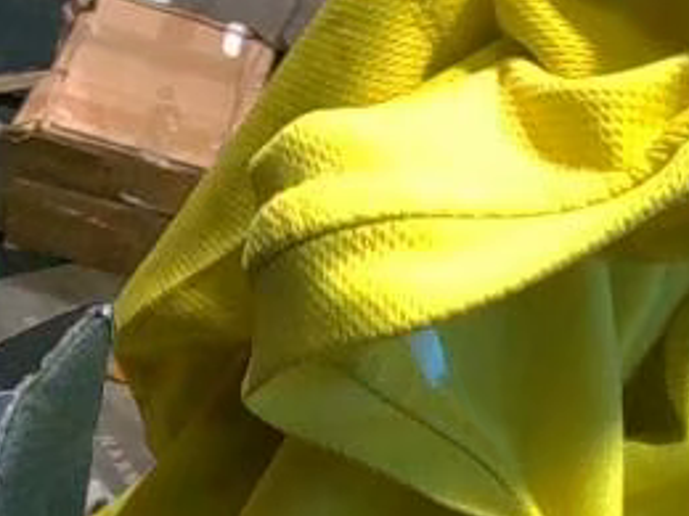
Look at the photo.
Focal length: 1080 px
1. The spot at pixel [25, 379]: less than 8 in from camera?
yes
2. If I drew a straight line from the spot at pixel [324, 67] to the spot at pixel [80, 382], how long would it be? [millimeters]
It comes to 101 mm.
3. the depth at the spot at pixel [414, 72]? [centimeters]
18.1 cm, roughly.
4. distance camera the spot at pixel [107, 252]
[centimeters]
Its depth is about 124.8 cm.
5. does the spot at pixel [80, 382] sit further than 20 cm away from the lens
no
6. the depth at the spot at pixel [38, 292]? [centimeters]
The spot at pixel [38, 292] sits about 122.0 cm away.
